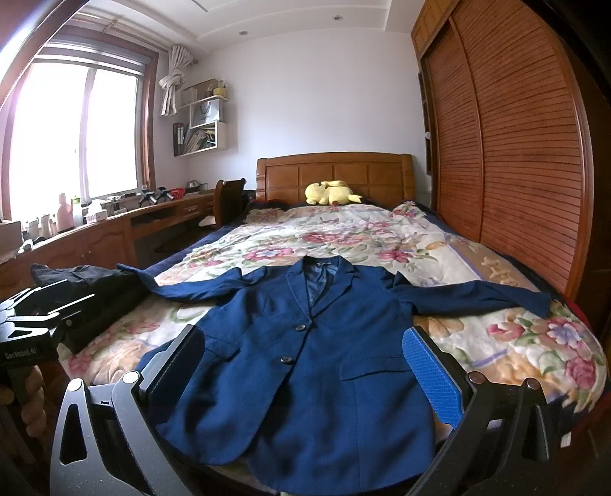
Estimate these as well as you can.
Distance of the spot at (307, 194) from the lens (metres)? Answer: About 1.936 metres from the camera.
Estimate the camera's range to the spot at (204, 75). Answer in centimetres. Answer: 184.5 centimetres.
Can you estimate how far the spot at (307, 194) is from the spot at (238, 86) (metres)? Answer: About 1.349 metres.
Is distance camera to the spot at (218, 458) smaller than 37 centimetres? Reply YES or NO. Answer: YES
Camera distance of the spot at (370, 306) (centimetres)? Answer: I'd estimate 48.0 centimetres.
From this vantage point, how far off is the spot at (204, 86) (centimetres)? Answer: Close to 180.3 centimetres.
